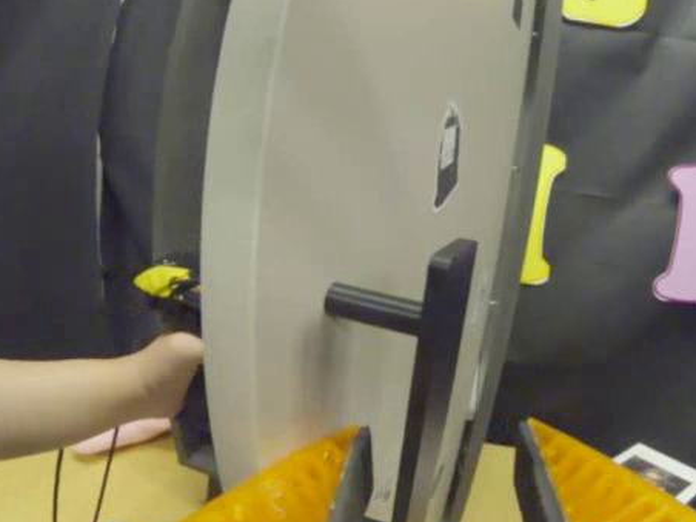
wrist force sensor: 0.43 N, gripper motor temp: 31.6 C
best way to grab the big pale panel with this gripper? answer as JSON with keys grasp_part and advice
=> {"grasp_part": "black bar handle", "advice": "close the fingers around the bar and move slowly, keeping clear of the person's hand"}
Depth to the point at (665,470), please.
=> Approximately 574 mm
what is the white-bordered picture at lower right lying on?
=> It's lying on the yellowish-tan tabletop.
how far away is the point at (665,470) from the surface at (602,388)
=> Approximately 257 mm
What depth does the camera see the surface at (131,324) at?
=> Approximately 1095 mm
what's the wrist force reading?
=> The wrist force sensor reads 0.43 N.
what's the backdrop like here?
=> It's a dark, black sheet-like backdrop with some colourful cut-out shapes on it.
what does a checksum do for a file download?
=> It lets you check that the file wasn't corrupted or changed along the way.
